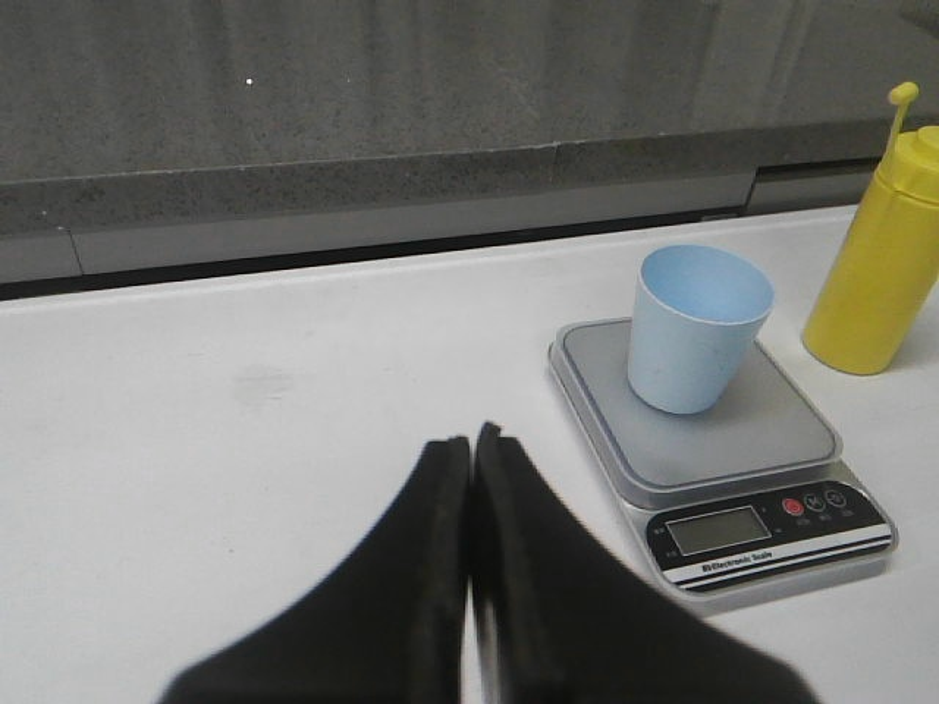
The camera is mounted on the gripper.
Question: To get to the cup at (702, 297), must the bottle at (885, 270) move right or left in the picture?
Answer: Left.

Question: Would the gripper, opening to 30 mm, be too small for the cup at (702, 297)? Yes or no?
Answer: Yes.

